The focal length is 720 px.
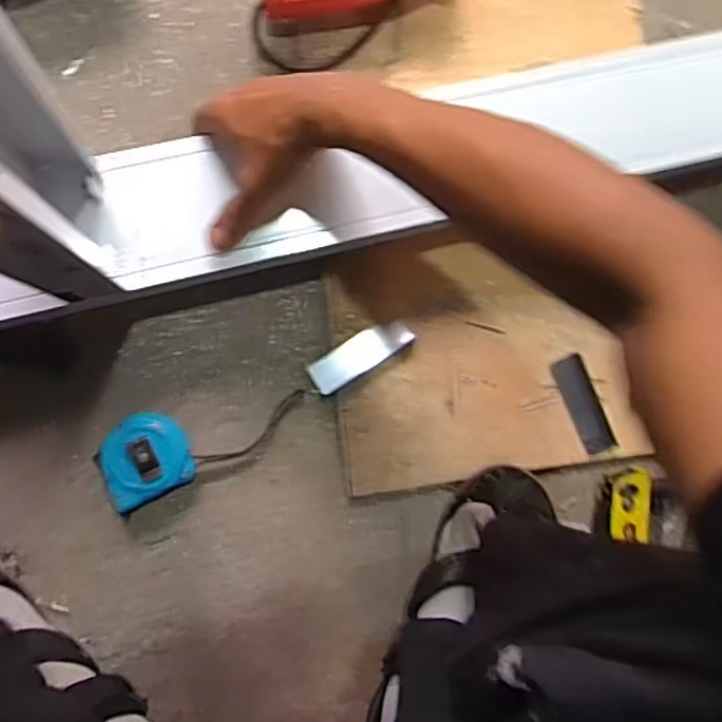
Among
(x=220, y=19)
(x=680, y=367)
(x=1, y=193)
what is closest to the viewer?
(x=1, y=193)

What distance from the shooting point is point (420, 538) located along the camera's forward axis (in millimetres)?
640

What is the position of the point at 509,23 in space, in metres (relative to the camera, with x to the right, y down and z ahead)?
(0.132, -0.299, 0.640)

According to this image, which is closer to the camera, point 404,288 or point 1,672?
point 1,672

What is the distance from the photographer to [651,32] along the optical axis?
26.97 inches

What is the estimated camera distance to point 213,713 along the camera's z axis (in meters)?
0.620

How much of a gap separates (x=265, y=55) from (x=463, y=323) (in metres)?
0.284

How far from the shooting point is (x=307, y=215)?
554 mm

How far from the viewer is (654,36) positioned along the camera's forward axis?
684 millimetres

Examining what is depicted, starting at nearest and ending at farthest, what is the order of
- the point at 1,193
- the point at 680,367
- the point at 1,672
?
the point at 1,193
the point at 680,367
the point at 1,672

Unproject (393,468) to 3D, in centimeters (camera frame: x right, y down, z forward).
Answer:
(2.8, 9.4, 63.7)

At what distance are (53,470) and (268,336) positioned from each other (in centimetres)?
21.1

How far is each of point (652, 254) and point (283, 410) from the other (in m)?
0.361

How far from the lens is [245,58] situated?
2.002ft

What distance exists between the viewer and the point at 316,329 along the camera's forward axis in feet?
2.049

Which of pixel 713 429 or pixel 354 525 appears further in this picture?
pixel 354 525

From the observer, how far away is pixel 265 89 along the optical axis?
0.467m

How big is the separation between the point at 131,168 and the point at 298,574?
357 mm

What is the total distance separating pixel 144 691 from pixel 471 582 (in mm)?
286

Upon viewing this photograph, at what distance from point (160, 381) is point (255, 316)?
9.6cm

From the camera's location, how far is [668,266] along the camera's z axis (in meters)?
0.327

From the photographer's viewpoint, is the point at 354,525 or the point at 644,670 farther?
the point at 354,525

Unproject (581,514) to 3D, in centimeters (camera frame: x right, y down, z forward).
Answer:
(20.2, 14.1, 66.7)
